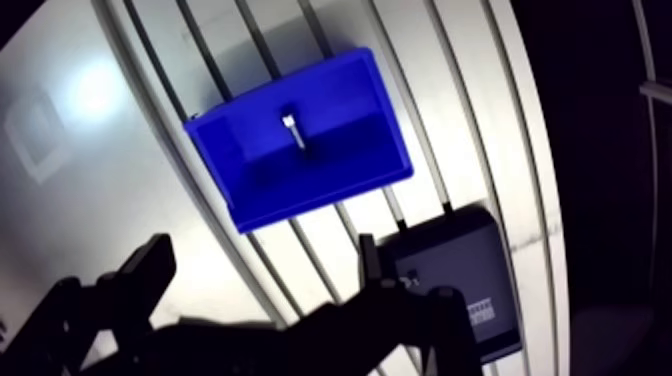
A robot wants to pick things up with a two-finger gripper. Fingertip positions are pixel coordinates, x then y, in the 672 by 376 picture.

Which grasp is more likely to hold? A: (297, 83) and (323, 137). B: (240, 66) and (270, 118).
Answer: B

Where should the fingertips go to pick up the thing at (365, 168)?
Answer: [[292, 160], [332, 215]]

